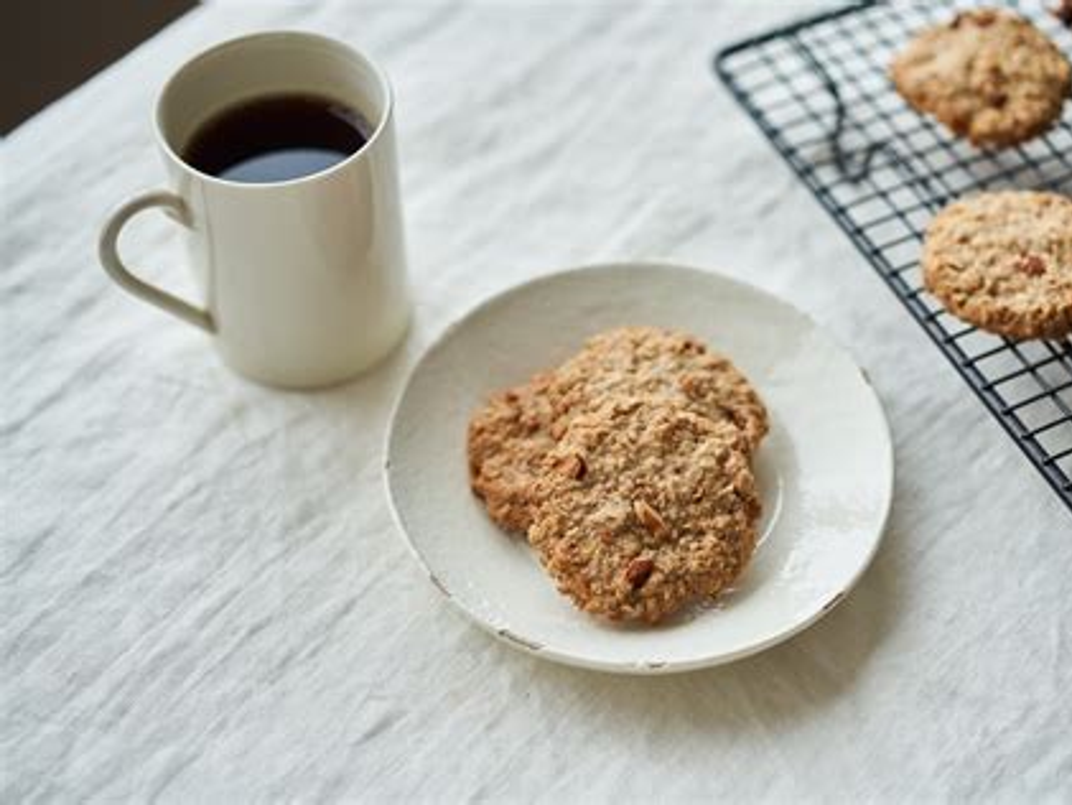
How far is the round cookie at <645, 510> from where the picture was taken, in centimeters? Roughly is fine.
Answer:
about 68 cm
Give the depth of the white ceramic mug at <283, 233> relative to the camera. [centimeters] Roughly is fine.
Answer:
about 70 cm
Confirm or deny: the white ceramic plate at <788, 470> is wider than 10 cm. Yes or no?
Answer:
yes
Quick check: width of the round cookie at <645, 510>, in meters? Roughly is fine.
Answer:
about 0.08 m
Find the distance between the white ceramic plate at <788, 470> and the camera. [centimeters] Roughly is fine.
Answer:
about 73 cm
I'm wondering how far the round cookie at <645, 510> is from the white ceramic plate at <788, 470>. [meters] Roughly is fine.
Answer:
about 0.07 m
